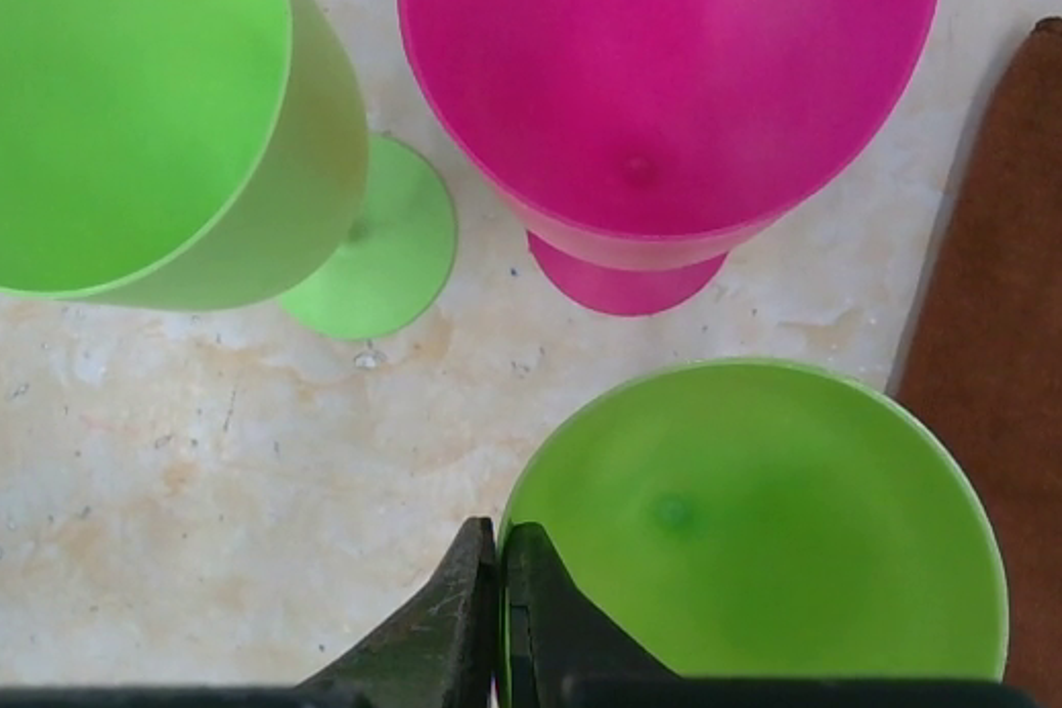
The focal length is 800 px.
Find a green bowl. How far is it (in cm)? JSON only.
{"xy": [758, 514], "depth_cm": 17.0}
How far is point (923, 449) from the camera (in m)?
0.137
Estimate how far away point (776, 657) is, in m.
0.166
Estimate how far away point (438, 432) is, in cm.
29.4
